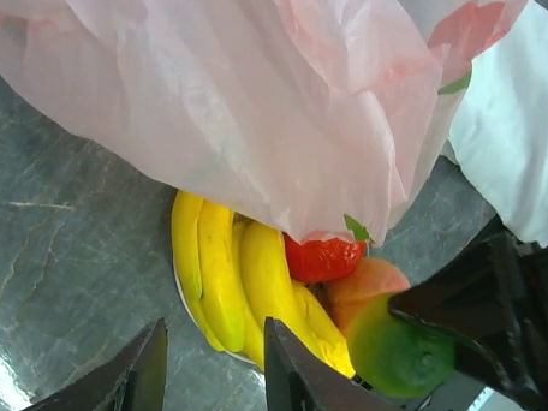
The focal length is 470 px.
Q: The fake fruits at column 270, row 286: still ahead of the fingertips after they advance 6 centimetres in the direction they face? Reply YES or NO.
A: YES
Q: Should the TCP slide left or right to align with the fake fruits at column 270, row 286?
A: Right
